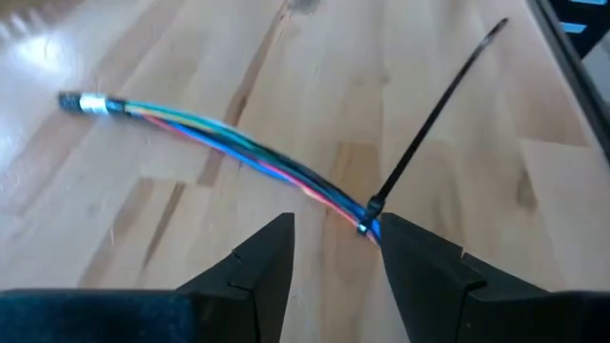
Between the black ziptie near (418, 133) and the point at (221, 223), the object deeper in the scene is the black ziptie near (418, 133).
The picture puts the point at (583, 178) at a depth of 18.1 cm.
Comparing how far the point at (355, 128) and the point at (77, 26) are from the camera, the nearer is the point at (355, 128).
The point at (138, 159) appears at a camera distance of 17.5 cm.
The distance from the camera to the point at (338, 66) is 23.1 cm.
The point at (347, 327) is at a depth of 13.1 cm.
